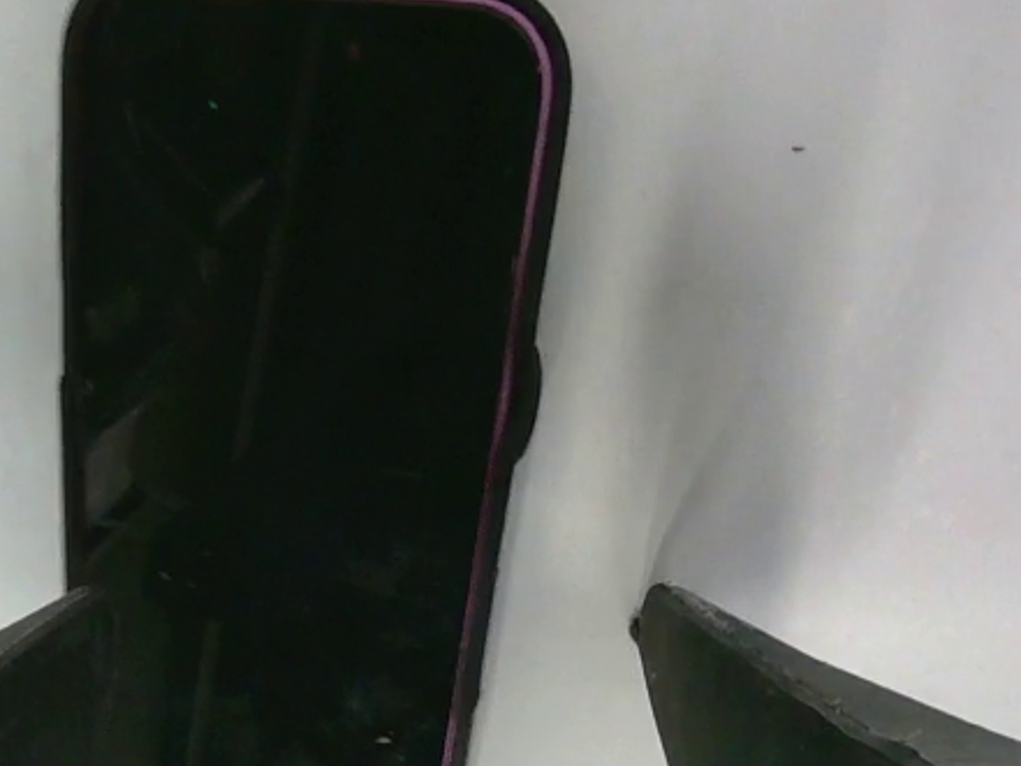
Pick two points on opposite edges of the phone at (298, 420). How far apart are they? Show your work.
Physical size: about 8.2 cm
Endpoints: (64, 397), (525, 443)
Size in the image = sqrt((525 - 64)^2 + (443 - 397)^2) = 463 px
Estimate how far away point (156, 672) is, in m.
0.176
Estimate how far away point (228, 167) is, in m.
0.143
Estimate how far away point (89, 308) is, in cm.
15.7
